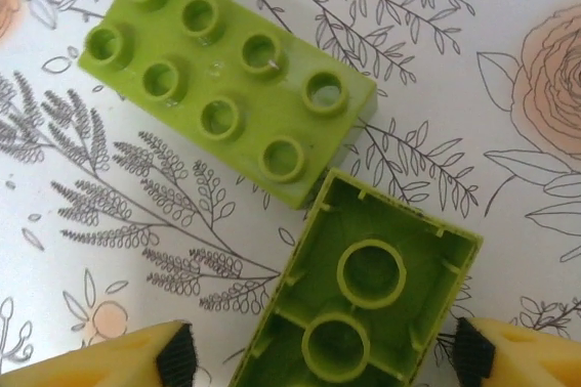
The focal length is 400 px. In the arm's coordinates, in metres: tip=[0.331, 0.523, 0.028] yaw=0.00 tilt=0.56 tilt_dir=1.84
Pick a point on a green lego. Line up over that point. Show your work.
Green lego: pixel (249, 91)
Where the gripper would land: (324, 338)
Error right in the picture ≈ -0.013 m
Error up in the picture ≈ 0.055 m
Picture right, in the arm's axes = (cos(yaw), sin(yaw)) = (cos(0.00), sin(0.00)) = (1.000, 0.000)
Picture up, in the arm's axes = (-sin(yaw), cos(yaw)) = (0.000, 1.000)
Move = error right × picture right + error up × picture up = -0.013 × (1.000, 0.000) + 0.055 × (0.000, 1.000) = (-0.013, 0.055) m
Target = tip + move = (0.331, 0.523) + (-0.013, 0.055) = (0.318, 0.578) m
Length of the move = √((-0.013)² + 0.055²) = 0.057 m
Already lined up (within 0.02 m)? 0.057 ≥ 0.02, so no
